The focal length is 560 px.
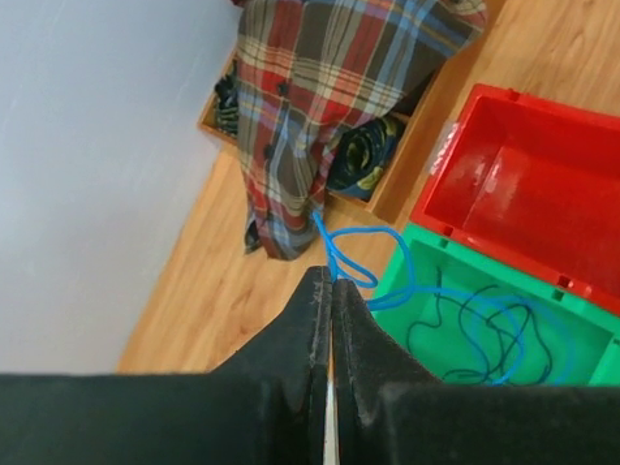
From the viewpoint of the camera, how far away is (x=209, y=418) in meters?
0.034

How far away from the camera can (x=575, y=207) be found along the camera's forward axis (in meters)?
0.438

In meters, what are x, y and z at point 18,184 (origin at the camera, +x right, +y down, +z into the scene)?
(-0.270, -0.045, 0.531)

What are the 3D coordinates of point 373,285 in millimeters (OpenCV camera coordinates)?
(59, 49, 524)

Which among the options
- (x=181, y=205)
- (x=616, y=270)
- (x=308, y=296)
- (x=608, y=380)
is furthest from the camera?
(x=181, y=205)

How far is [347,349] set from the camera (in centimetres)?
9.3

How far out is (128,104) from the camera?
0.576 m

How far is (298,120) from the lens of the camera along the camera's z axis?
0.472 metres

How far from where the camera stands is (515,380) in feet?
1.432

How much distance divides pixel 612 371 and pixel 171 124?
19.07 inches

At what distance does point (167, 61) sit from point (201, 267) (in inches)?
9.07

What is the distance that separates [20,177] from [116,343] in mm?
247

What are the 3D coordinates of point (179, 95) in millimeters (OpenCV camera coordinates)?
(-142, -149, 613)

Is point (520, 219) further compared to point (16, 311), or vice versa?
point (16, 311)

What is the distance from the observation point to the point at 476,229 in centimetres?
47.8

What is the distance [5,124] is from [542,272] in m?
0.460

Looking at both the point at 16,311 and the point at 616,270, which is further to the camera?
the point at 16,311

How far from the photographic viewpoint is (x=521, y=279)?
37.6cm

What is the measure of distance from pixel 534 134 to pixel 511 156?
0.133 ft

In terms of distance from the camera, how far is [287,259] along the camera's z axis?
582mm

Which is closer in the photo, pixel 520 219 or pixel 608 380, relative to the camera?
pixel 608 380

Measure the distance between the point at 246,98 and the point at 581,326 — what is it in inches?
13.88

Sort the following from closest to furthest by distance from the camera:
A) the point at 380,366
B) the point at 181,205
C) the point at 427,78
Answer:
the point at 380,366
the point at 427,78
the point at 181,205
